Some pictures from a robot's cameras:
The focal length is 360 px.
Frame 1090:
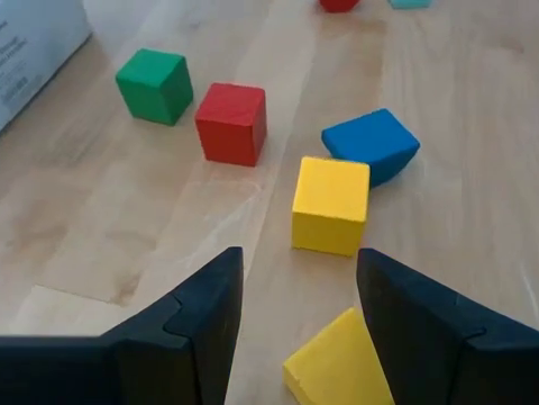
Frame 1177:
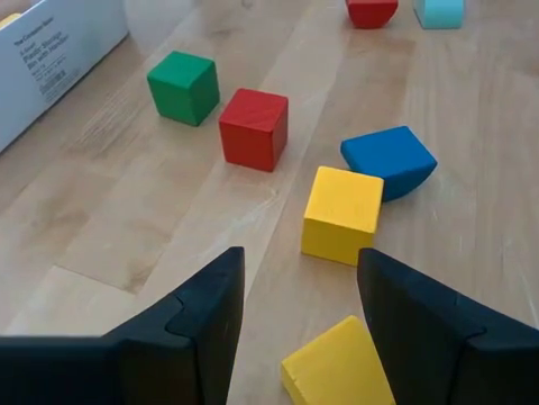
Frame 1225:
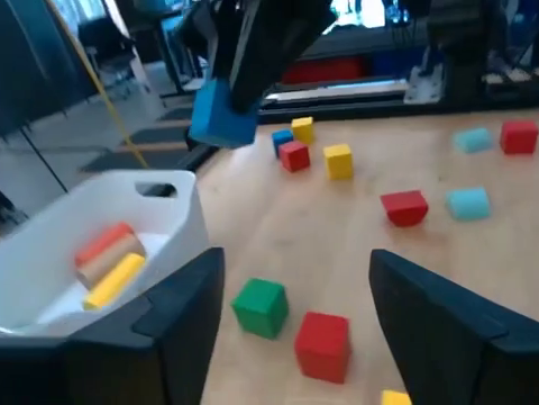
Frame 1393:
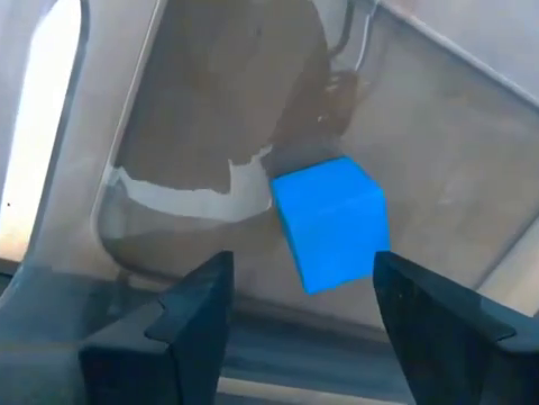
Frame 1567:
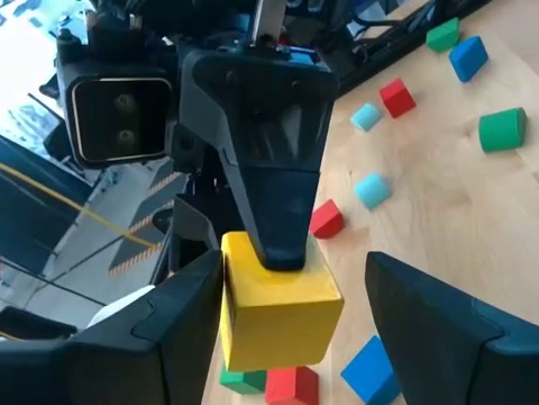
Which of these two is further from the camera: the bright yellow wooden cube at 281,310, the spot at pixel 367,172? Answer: The spot at pixel 367,172.
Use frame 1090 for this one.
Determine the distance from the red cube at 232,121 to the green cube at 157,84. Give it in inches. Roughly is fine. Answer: 2 inches.
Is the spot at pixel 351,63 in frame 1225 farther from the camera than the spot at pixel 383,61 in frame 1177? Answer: Yes.
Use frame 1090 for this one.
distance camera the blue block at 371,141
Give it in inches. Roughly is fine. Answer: 7 inches.
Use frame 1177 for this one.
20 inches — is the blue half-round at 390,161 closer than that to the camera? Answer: Yes.
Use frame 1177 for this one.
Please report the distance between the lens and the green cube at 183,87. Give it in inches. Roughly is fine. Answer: 8 inches.
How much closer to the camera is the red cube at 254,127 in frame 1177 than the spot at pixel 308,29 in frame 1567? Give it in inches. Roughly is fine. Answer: 13 inches.
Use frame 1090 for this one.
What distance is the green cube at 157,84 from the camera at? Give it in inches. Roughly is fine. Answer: 8 inches.
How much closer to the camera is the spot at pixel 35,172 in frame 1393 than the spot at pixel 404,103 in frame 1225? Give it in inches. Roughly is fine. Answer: 17 inches.
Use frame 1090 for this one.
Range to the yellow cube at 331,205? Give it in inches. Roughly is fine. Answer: 6 inches.
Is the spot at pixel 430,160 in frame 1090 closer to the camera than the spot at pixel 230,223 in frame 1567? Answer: No.
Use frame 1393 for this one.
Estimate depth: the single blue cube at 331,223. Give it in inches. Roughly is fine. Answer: 4 inches.
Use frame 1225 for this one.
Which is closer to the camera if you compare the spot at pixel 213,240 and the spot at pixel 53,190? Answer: The spot at pixel 213,240.
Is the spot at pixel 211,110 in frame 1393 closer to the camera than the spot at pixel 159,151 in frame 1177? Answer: Yes.
